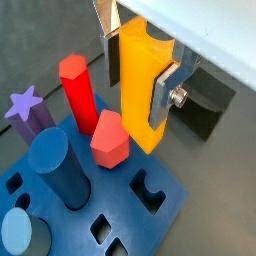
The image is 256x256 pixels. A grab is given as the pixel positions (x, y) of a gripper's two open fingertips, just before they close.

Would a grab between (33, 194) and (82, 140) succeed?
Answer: Yes

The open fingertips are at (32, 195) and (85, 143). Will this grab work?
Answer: Yes

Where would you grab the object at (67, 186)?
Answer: [[36, 191], [80, 143]]

